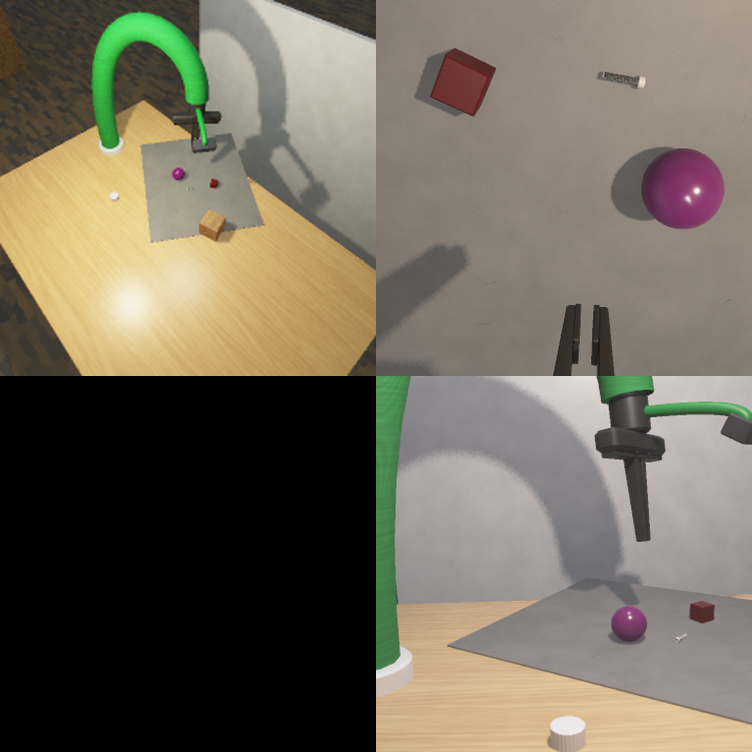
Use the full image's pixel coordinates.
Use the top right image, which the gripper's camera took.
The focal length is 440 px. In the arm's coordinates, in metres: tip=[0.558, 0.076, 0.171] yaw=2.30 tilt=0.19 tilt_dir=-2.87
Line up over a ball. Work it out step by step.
Ball: pixel (682, 188)
Spot straight below the gripper: (576, 182)
Offset right in the image: about 0.049 m
Offset up in the image: about 0.016 m
Image right, in the arm's axes = (cos(yaw), sin(yaw)) = (cos(2.30), sin(2.30)) = (-0.666, 0.746)
Image up, in the arm's axes = (-sin(yaw), cos(yaw)) = (-0.746, -0.666)
Move = offset right * image right + offset up * image up = 0.049 * (-0.666, 0.746) + 0.016 * (-0.746, -0.666) = (-0.045, 0.026) m
New position = tip + move = (0.558, 0.076) + (-0.045, 0.026) = (0.513, 0.102) m
Length of the move = sqrt((-0.045)^2 + 0.026^2) = 0.052 m
Lined up to begin with (within 0.02 m)? 0.052 >= 0.02, so no
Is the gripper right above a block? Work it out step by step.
Block: pixel (463, 81)
Spot straight below the gripper: (576, 182)
Offset right in the image: about -0.056 m
Offset up in the image: about 0.061 m
Image right, in the arm's axes = (cos(yaw), sin(yaw)) = (cos(2.30), sin(2.30)) = (-0.666, 0.746)
Image up, in the arm's axes = (-sin(yaw), cos(yaw)) = (-0.746, -0.666)
Move = offset right * image right + offset up * image up = -0.056 * (-0.666, 0.746) + 0.061 * (-0.746, -0.666) = (-0.008, -0.082) m
New position = tip + move = (0.558, 0.076) + (-0.008, -0.082) = (0.550, -0.006) m
Length of the move = sqrt((-0.008)^2 + (-0.082)^2) = 0.082 m
Lined up (within 0.02 m)? 0.082 >= 0.02, so no
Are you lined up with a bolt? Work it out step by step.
Bolt: pixel (623, 78)
Spot straight below the gripper: (576, 182)
Offset right in the image: about 0.022 m
Offset up in the image: about 0.061 m
Image right, in the arm's axes = (cos(yaw), sin(yaw)) = (cos(2.30), sin(2.30)) = (-0.666, 0.746)
Image up, in the arm's axes = (-sin(yaw), cos(yaw)) = (-0.746, -0.666)
Move = offset right * image right + offset up * image up = 0.022 * (-0.666, 0.746) + 0.061 * (-0.746, -0.666) = (-0.060, -0.024) m
New position = tip + move = (0.558, 0.076) + (-0.060, -0.024) = (0.498, 0.052) m
Length of the move = sqrt((-0.060)^2 + (-0.024)^2) = 0.065 m
Lined up (within 0.02 m)? 0.065 >= 0.02, so no
